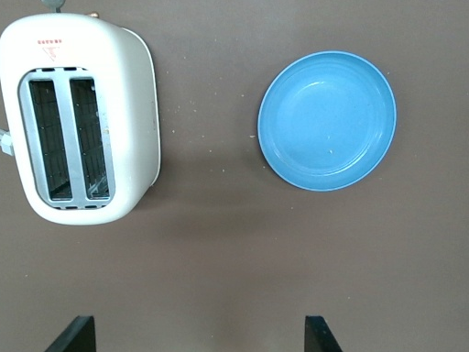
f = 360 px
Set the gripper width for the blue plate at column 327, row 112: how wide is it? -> 19.7cm
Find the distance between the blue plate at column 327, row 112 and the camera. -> 52.0cm
